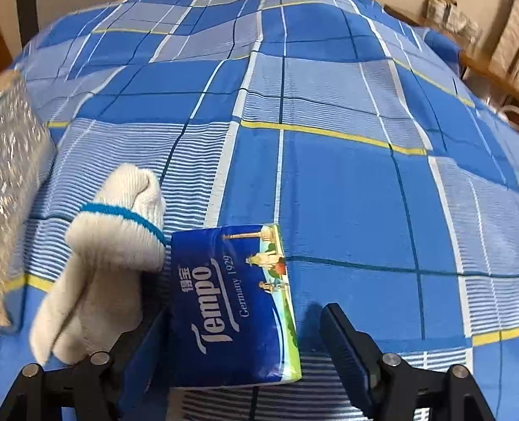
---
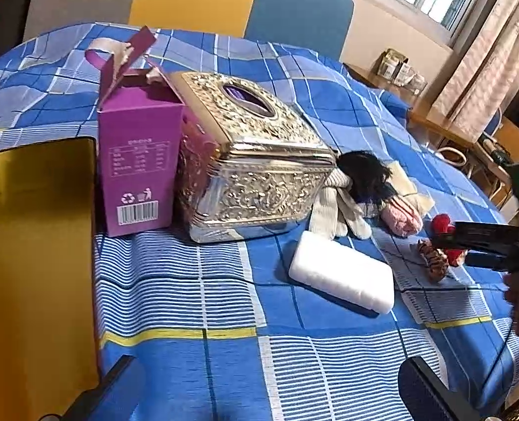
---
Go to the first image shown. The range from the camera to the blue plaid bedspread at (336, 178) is one hundred seventy-four millimetres.
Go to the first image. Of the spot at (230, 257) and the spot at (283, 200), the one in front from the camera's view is the spot at (230, 257).
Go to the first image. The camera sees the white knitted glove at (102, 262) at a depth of ninety-five millimetres.
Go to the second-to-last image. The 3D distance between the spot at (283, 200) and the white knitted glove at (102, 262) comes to one hundred eight millimetres.
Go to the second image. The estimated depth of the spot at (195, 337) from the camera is one hundred ninety-one millimetres.
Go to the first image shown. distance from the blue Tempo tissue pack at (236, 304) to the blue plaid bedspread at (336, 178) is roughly one hundred fifteen millimetres
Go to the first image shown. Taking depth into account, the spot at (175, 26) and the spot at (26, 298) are five hundred nine millimetres apart.
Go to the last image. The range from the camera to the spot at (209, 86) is two hundred sixty-three millimetres.
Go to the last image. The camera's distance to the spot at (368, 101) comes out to seven hundred six millimetres.
